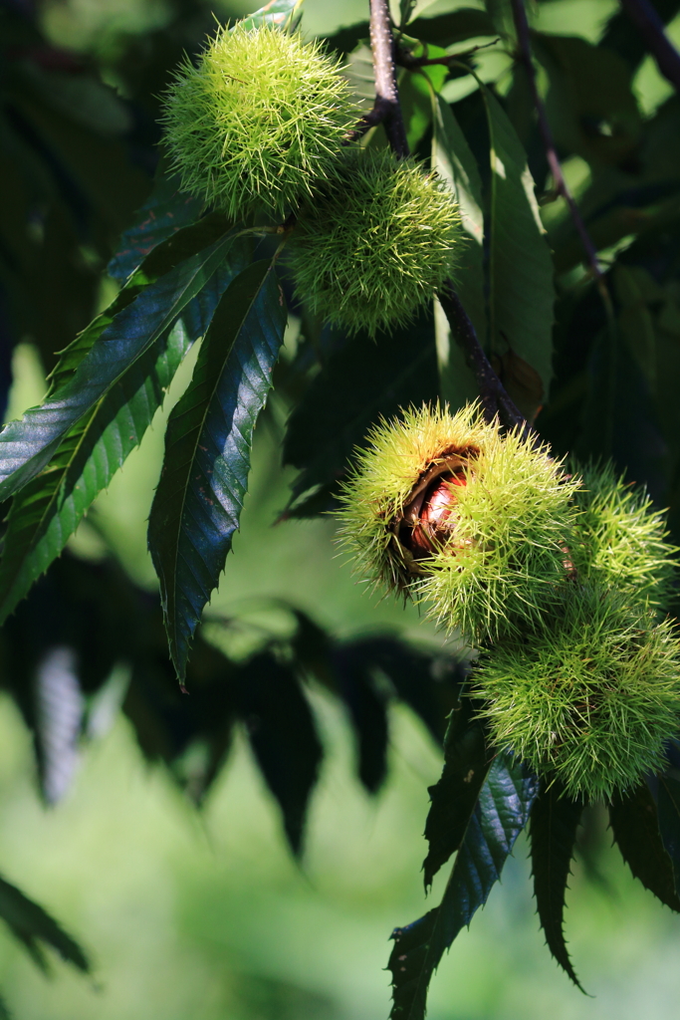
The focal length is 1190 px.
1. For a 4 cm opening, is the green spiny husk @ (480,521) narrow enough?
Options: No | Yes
No
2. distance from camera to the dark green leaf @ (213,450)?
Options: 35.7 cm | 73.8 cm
35.7 cm
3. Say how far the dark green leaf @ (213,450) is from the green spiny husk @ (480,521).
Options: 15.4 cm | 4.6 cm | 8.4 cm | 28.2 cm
8.4 cm
